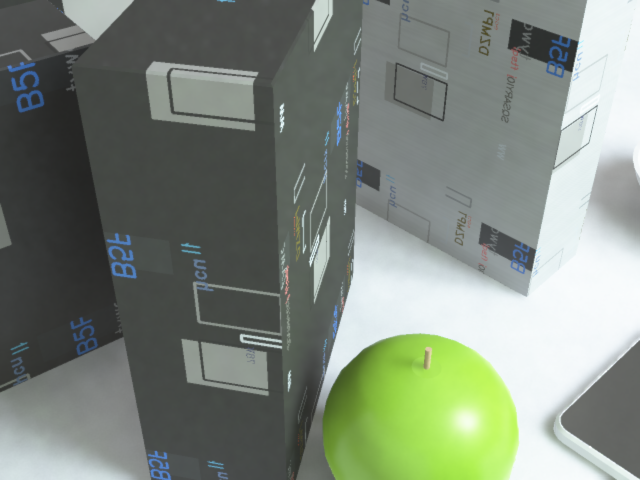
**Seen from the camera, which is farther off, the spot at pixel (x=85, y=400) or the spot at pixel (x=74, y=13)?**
the spot at pixel (x=74, y=13)

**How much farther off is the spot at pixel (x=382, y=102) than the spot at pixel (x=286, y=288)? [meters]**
approx. 0.189 meters

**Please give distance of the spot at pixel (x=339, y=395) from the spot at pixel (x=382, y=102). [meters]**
approx. 0.207 meters

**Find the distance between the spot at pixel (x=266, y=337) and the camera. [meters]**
approx. 0.313 meters

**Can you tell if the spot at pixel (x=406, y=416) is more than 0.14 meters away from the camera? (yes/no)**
yes

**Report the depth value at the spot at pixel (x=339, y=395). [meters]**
approx. 0.351 meters

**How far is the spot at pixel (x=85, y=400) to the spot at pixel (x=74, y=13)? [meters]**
approx. 2.257 meters

